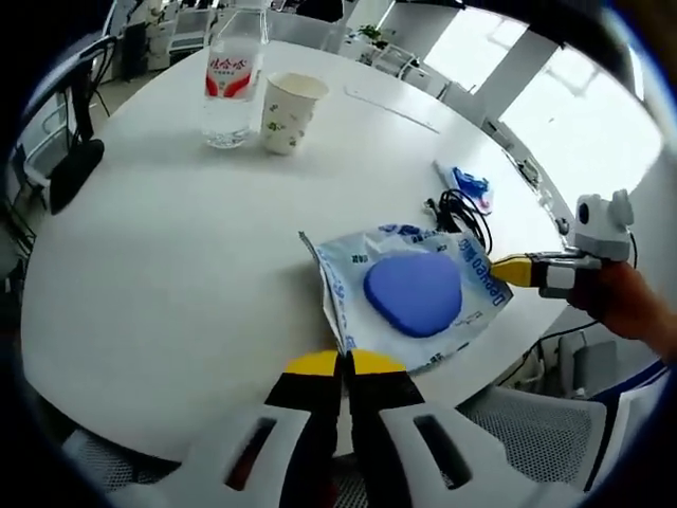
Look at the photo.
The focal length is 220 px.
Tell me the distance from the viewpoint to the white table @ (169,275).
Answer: 121 millimeters
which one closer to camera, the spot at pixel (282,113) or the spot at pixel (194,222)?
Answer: The spot at pixel (194,222)
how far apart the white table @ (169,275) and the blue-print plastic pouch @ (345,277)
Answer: 132 millimeters
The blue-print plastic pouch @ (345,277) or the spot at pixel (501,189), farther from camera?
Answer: The spot at pixel (501,189)
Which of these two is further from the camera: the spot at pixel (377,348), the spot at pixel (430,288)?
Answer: The spot at pixel (430,288)
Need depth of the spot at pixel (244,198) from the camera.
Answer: 177 millimeters
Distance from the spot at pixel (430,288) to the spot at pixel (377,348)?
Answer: 76 millimeters
